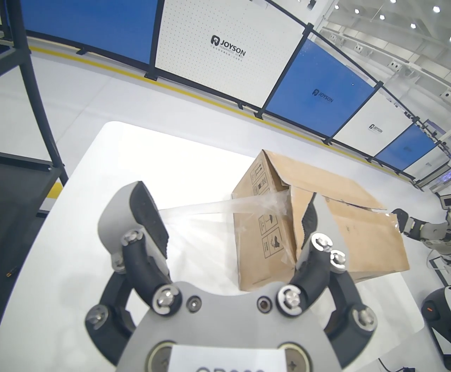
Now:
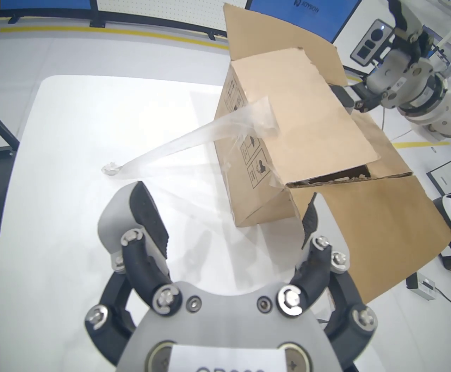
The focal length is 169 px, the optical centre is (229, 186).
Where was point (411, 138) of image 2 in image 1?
hidden
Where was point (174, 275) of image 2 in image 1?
hidden
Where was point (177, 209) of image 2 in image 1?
[190, 259]
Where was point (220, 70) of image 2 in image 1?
[241, 133]
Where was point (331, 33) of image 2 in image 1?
[341, 120]
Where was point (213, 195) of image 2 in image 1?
[224, 252]
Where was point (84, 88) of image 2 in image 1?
[139, 137]
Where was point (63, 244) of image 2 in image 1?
[85, 271]
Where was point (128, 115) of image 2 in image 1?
[168, 166]
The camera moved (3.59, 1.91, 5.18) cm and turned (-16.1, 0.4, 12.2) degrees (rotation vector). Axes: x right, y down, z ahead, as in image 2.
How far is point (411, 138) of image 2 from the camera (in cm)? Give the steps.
Same point in image 1: hidden, so can't triangulate
Depth ≈ 250.6 cm
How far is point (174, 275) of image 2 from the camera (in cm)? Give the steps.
Same point in image 1: hidden, so can't triangulate
Depth ≈ 24.1 cm
